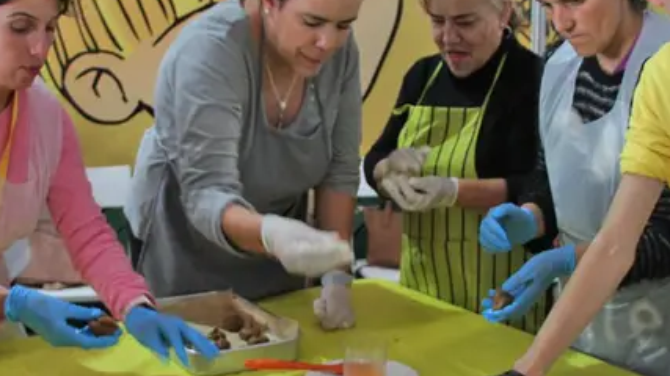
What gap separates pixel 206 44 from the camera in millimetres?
2281

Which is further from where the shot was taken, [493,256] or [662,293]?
[493,256]

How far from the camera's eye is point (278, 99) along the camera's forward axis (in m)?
2.40

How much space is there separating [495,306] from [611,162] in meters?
0.39

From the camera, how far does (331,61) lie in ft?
8.21

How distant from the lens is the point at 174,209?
2.44 metres

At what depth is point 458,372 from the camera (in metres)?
1.93

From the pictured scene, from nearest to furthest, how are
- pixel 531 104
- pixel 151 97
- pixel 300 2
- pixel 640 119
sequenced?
pixel 640 119, pixel 300 2, pixel 531 104, pixel 151 97

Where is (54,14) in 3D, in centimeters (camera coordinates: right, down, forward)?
(-57, -35, 205)

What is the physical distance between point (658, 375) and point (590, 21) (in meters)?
0.74

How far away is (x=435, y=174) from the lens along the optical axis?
104 inches

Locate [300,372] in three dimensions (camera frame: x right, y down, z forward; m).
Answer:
(-0.07, 0.35, 1.92)

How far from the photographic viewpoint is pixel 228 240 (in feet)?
7.26

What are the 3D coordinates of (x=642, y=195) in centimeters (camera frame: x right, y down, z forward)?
(55, 1, 183)

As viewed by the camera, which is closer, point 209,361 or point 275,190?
point 209,361

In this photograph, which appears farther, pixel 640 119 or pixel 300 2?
pixel 300 2

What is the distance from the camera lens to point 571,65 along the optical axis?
7.43 ft

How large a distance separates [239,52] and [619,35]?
32.8 inches

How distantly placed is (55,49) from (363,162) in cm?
193

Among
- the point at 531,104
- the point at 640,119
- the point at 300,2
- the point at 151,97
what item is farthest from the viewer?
the point at 151,97

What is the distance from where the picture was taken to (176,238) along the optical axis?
2435 millimetres

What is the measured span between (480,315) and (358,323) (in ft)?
0.96

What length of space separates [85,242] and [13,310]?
1.02 feet
